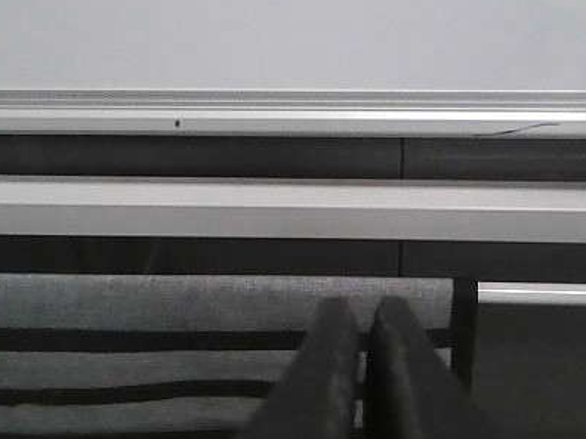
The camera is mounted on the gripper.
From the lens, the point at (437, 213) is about 31cm away.
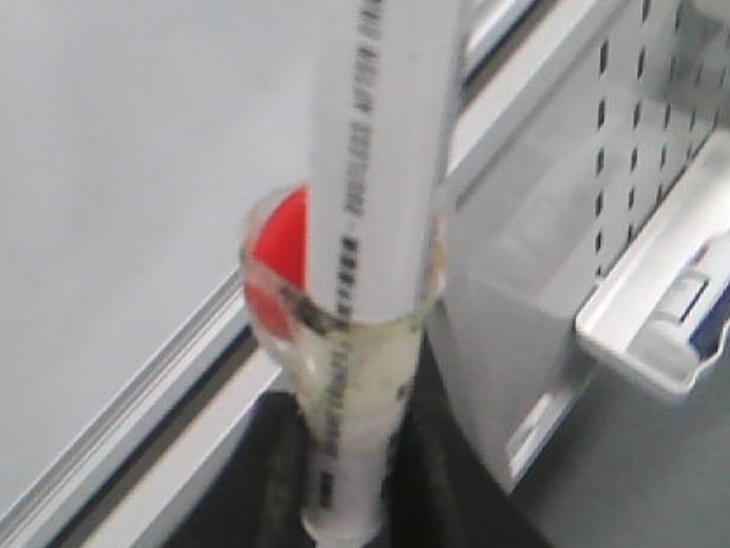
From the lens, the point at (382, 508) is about 12cm away.
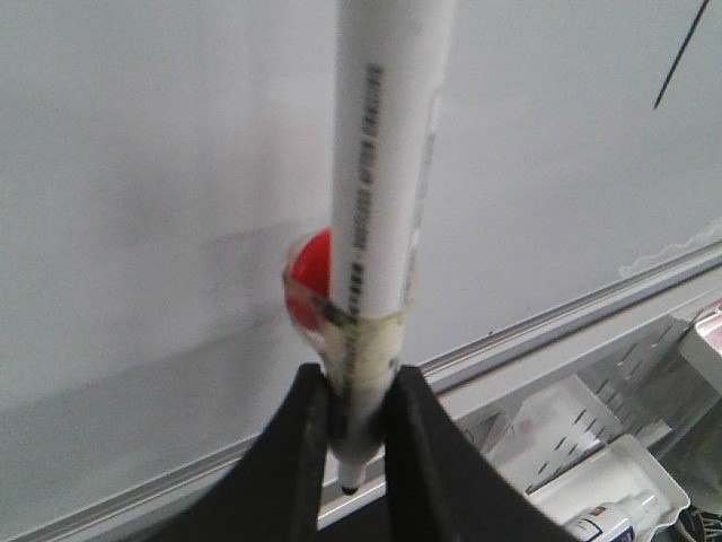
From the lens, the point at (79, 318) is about 12cm away.
